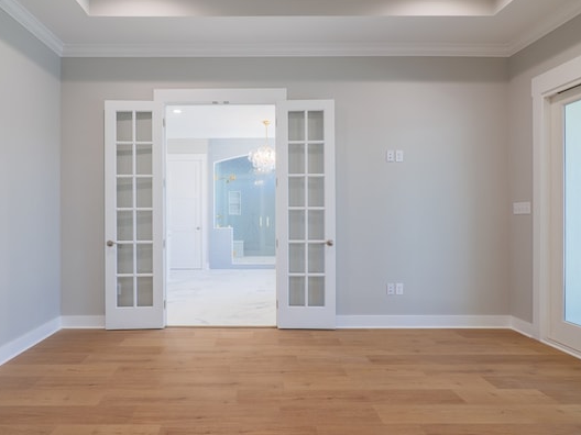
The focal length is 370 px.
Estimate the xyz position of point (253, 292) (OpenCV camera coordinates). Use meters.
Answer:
(-0.56, 1.12, 5.46)

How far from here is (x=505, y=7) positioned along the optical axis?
3046 mm

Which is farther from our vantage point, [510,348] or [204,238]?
[204,238]

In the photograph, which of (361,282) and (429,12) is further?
(361,282)

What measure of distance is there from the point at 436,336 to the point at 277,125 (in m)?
2.49

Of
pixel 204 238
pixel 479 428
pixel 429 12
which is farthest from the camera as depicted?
pixel 204 238

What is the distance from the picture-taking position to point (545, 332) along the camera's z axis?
3316 millimetres

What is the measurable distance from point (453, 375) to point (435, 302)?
3.86ft

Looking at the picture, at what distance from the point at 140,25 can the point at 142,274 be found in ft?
7.44

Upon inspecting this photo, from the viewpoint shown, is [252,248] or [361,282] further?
[252,248]

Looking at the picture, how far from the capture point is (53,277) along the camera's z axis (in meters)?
3.40

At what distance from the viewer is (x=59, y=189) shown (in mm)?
3506

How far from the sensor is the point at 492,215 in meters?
3.74

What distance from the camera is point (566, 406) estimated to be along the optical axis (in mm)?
2215

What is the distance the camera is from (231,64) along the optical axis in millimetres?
3622

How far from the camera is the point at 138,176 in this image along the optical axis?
11.7 feet

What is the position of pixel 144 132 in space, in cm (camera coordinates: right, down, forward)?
(-145, -85, 362)

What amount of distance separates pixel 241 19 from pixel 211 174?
5.33m

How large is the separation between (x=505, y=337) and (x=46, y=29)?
16.2 feet

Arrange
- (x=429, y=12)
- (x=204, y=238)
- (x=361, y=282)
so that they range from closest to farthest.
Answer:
(x=429, y=12)
(x=361, y=282)
(x=204, y=238)

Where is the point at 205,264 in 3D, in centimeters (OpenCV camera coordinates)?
(-187, 102, 797)

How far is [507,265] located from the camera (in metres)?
3.74

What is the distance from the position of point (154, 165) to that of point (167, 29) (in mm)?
1228
